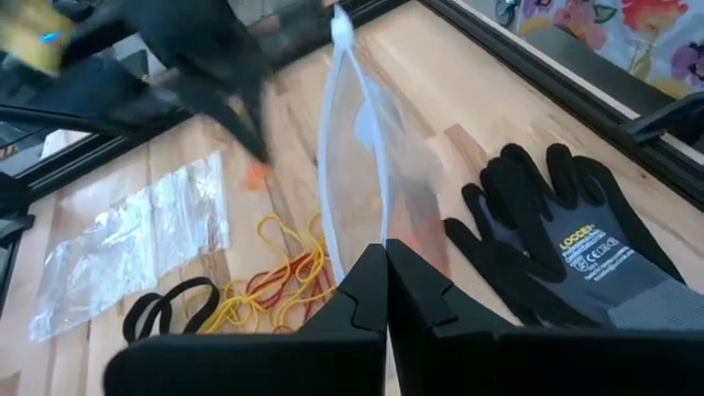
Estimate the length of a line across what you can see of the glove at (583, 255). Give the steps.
Real size ≈ 12.5 cm
Endpoints: (515, 313), (634, 212)
Size in the image = √((634 - 515)² + (313 - 212)²) = 156 px
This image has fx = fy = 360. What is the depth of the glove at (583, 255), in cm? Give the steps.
Distance = focal length × real size / size in the image = 360 × 12.5 / 156 = 28.8 cm
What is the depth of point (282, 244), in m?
0.392
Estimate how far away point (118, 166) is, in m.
0.567
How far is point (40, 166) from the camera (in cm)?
58.8
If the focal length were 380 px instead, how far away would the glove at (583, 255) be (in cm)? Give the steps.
Distance = focal length × real size / size in the image = 380 × 12.5 / 156 = 30.4 cm
